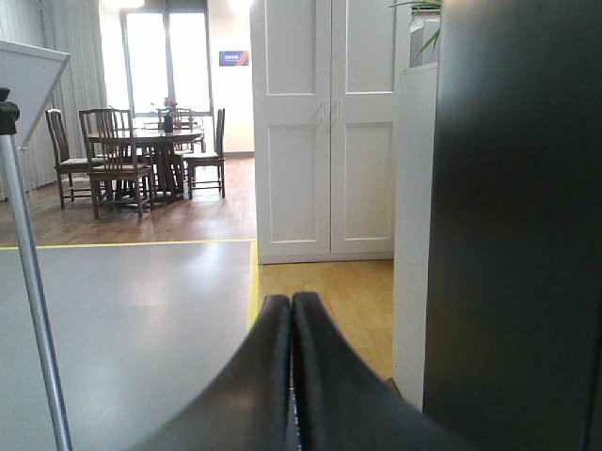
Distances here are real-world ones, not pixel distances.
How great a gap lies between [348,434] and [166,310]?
8.192 feet

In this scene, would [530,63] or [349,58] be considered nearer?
[530,63]

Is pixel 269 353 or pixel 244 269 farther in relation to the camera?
pixel 244 269

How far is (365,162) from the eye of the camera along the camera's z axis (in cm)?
315.1

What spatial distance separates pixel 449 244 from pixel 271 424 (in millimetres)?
1114

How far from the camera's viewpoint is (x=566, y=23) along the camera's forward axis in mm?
672

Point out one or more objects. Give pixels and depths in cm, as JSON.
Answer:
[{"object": "white cabinet doors", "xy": [325, 131], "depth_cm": 308.3}, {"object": "fridge", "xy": [512, 225], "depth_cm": 82.9}]

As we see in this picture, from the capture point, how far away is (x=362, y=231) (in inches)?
127.87

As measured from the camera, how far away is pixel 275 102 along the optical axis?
9.913 feet

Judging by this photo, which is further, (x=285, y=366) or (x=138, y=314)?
(x=138, y=314)

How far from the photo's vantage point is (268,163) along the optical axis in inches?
122.60

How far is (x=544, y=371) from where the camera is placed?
74.2 cm

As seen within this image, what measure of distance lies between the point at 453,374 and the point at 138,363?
51.80 inches

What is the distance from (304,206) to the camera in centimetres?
320.7

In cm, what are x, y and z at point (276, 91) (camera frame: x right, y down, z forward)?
(-7.4, -75.2, 300.7)

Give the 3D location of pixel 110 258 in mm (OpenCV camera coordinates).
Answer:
(-1234, 348, 3302)

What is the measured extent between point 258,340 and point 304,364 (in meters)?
0.010

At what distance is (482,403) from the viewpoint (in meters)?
0.958
